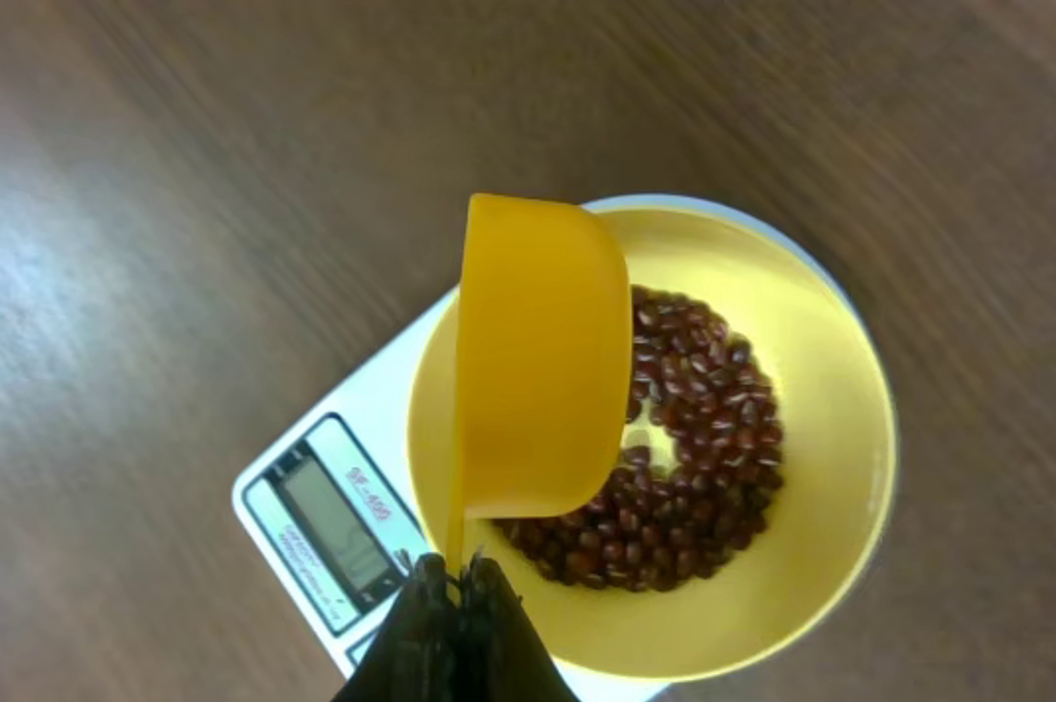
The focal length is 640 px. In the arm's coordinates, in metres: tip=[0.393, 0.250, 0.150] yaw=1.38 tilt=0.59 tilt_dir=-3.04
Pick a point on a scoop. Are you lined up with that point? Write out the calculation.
Scoop: pixel (543, 288)
Going straight down, the gripper lands at: (531, 512)
Offset right in the picture ≈ 0.011 m
Offset up in the picture ≈ 0.046 m
Picture right, in the arm's axes = (cos(yaw), sin(yaw)) = (cos(1.38), sin(1.38)) = (0.190, 0.982)
Picture up, in the arm's axes = (-sin(yaw), cos(yaw)) = (-0.982, 0.190)
Move = offset right × picture right + offset up × picture up = 0.011 × (0.190, 0.982) + 0.046 × (-0.982, 0.190) = (-0.043, 0.020) m
New position = tip + move = (0.393, 0.250) + (-0.043, 0.020) = (0.350, 0.270) m
Distance to move = √((-0.043)² + 0.020²) = 0.047 m
Lined up (within 0.02 m)? 0.047 ≥ 0.02, so no
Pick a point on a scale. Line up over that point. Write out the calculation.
Scale: pixel (324, 499)
Going straight down, the gripper lands at: (531, 512)
Offset right in the picture ≈ -0.082 m
Offset up in the picture ≈ -0.002 m
Picture right, in the arm's axes = (cos(yaw), sin(yaw)) = (cos(1.38), sin(1.38)) = (0.190, 0.982)
Picture up, in the arm's axes = (-sin(yaw), cos(yaw)) = (-0.982, 0.190)
Move = offset right × picture right + offset up × picture up = -0.082 × (0.190, 0.982) + (-0.002) × (-0.982, 0.190) = (-0.014, -0.081) m
New position = tip + move = (0.393, 0.250) + (-0.014, -0.081) = (0.379, 0.169) m
Distance to move = √((-0.014)² + (-0.081)²) = 0.082 m
Lined up to begin with (within 0.02 m)? 0.082 ≥ 0.02, so no
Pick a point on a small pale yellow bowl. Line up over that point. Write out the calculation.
Small pale yellow bowl: pixel (683, 633)
Going straight down, the gripper lands at: (531, 512)
Offset right in the picture ≈ 0.041 m
Offset up in the picture ≈ -0.028 m
Picture right, in the arm's axes = (cos(yaw), sin(yaw)) = (cos(1.38), sin(1.38)) = (0.190, 0.982)
Picture up, in the arm's axes = (-sin(yaw), cos(yaw)) = (-0.982, 0.190)
Move = offset right × picture right + offset up × picture up = 0.041 × (0.190, 0.982) + (-0.028) × (-0.982, 0.190) = (0.035, 0.035) m
New position = tip + move = (0.393, 0.250) + (0.035, 0.035) = (0.428, 0.285) m
Distance to move = √(0.035² + 0.035²) = 0.049 m
Lined up to begin with (within 0.02 m)? 0.049 ≥ 0.02, so no
